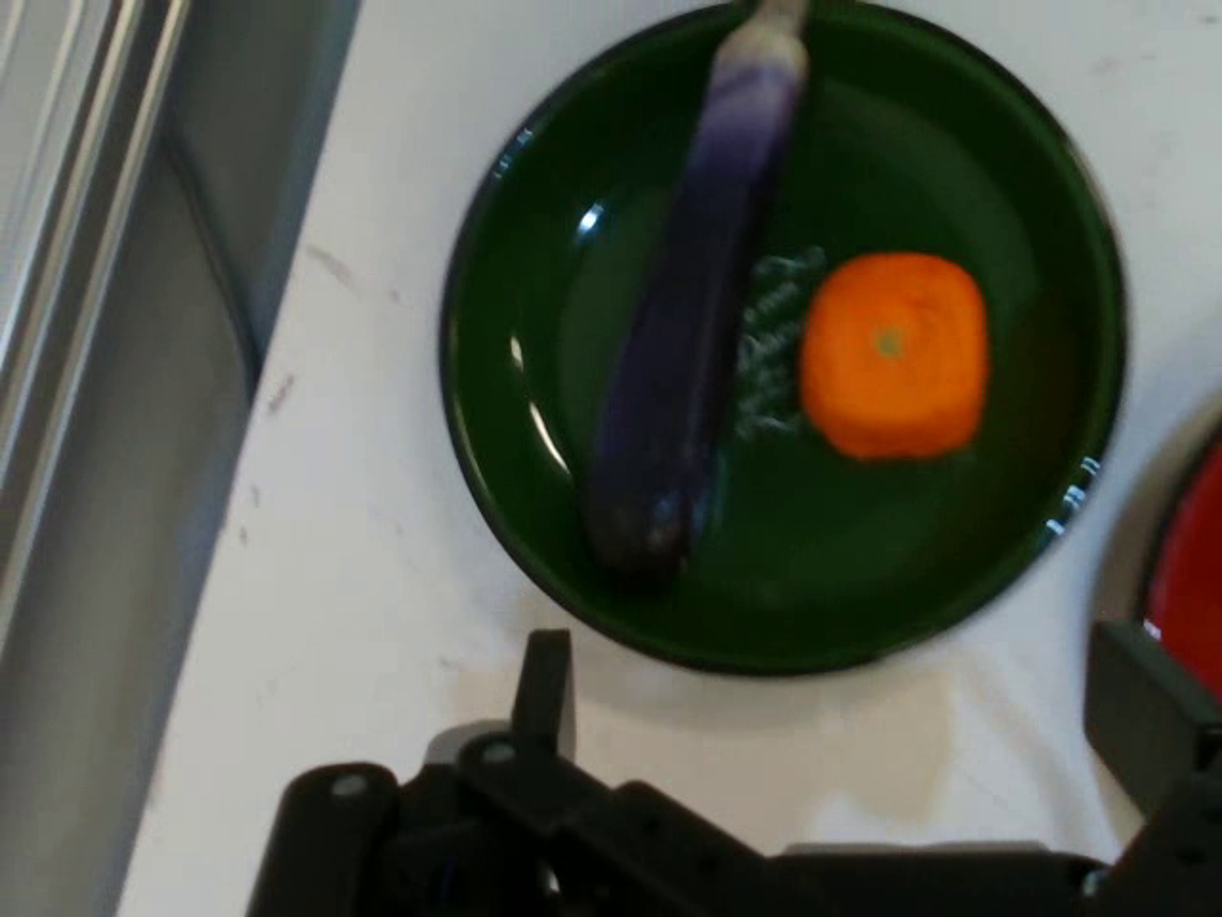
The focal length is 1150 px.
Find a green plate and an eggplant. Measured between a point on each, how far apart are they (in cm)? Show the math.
Green plate: pixel (833, 562), depth ≈ 38.5 cm
Eggplant: pixel (673, 381), depth ≈ 37.2 cm
Offset across the image ≈ 8.1 cm
Depth offset = 38.5 - 37.2 = 1.3 cm
Total distance = √(offset across the image² + depth offset²) = √(8.1² + 1.3²) = 8.2 cm
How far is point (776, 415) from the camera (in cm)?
39.9
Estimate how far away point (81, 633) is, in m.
0.715
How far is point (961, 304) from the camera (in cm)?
34.3
